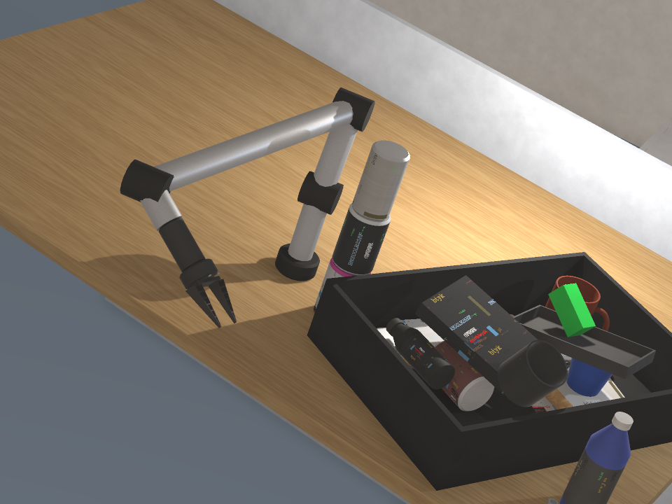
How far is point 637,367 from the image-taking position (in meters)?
2.752

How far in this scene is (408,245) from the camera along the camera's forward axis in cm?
312.9

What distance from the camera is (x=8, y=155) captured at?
9.761 feet

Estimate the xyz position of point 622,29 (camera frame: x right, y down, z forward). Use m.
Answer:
(1.080, -0.837, 6.091)

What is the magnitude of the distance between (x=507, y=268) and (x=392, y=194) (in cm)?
35.3

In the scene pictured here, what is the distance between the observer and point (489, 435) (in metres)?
2.497

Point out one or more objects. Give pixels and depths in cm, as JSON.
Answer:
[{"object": "bottle", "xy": [421, 354], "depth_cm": 266.9}, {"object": "block", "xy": [572, 310], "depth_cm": 283.0}]

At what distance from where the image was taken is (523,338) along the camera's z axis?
8.999ft

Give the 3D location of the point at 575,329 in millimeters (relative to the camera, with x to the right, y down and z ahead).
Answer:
(419, 135, 2828)

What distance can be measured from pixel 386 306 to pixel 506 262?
0.860 feet

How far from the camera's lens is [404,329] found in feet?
8.911

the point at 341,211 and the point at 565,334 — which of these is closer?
the point at 565,334

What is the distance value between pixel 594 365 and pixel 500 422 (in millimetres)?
303

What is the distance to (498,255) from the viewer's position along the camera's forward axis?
3201 millimetres

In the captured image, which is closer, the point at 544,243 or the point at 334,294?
the point at 334,294

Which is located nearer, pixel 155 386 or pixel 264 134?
pixel 264 134

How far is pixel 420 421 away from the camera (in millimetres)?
2529

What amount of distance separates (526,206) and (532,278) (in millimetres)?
443
